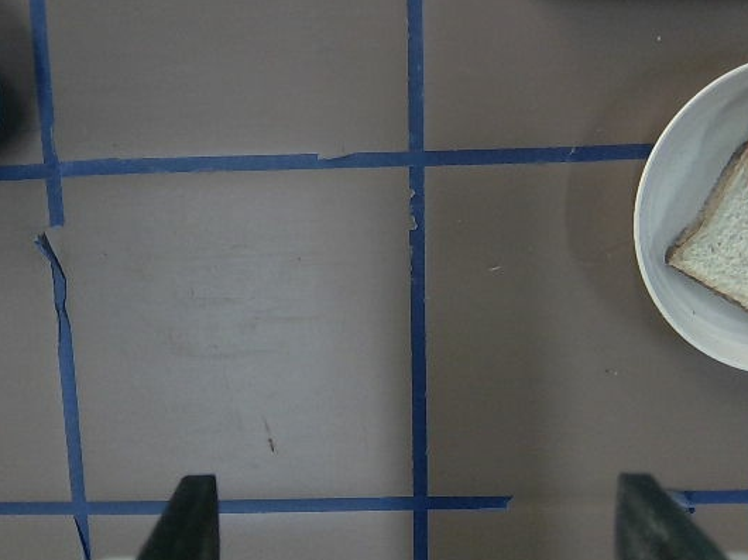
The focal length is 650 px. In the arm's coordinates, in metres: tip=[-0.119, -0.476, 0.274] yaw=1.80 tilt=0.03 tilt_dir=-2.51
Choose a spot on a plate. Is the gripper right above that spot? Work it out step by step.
Plate: pixel (690, 154)
Going straight down, the gripper lands at: (388, 307)
Gap right in the image ≈ 0.193 m
Gap up in the image ≈ 0.096 m
Image right, in the arm's axes = (cos(yaw), sin(yaw)) = (cos(1.80), sin(1.80)) = (-0.227, 0.974)
Image up, in the arm's axes = (-sin(yaw), cos(yaw)) = (-0.974, -0.227)
Move = gap right × image right + gap up × image up = 0.193 × (-0.227, 0.974) + 0.096 × (-0.974, -0.227) = (-0.137, 0.166) m
Goal = tip + move = (-0.119, -0.476) + (-0.137, 0.166) = (-0.256, -0.310) m
Length of the move = √((-0.137)² + 0.166²) = 0.215 m
Lined up (within 0.02 m)? 0.215 ≥ 0.02, so no
